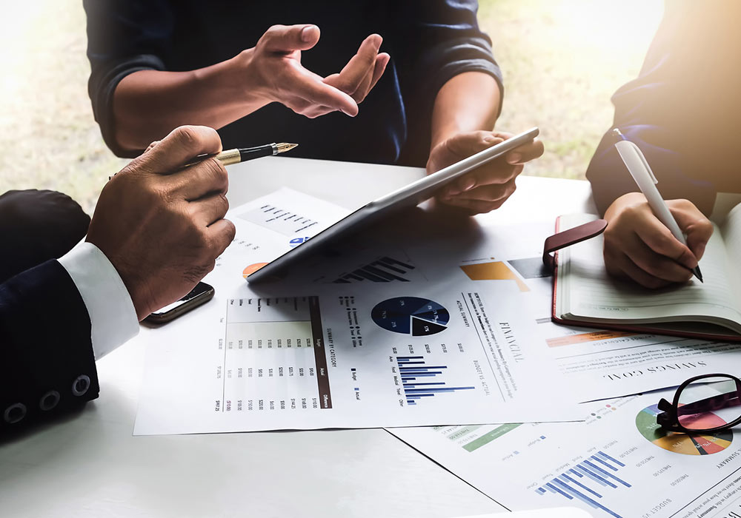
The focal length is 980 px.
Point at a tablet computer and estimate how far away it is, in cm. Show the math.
Location: (389, 205)
Edge pixels: (247, 280), (538, 129)
Size in pixels = sqrt((538 - 247)^2 + (280 - 129)^2) = 328 px
Real size: about 23.6 cm
Depth = focal length * real size / size in pixels = 980 * 23.6 / 328 = 70.5 cm
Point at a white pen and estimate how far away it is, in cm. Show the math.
Location: (649, 187)
Edge pixels: (615, 128), (701, 280)
Size in pixels = sqrt((701 - 615)^2 + (280 - 128)^2) = 175 px
Real size: about 13.8 cm
Depth = focal length * real size / size in pixels = 980 * 13.8 / 175 = 77.3 cm
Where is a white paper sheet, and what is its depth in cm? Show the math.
Location: (347, 361)
Edge pixels: (149, 367), (546, 361)
Size in pixels = sqrt((546 - 149)^2 + (367 - 361)^2) = 397 px
Real size: about 26.5 cm
Depth = focal length * real size / size in pixels = 980 * 26.5 / 397 = 65.4 cm
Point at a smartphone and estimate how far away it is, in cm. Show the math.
Location: (183, 304)
Edge pixels: (146, 321), (213, 288)
Size in pixels = sqrt((213 - 146)^2 + (321 - 288)^2) = 75 px
Real size: about 5.3 cm
Depth = focal length * real size / size in pixels = 980 * 5.3 / 75 = 69.3 cm
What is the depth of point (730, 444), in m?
0.61
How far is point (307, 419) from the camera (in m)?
0.61
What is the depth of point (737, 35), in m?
1.00
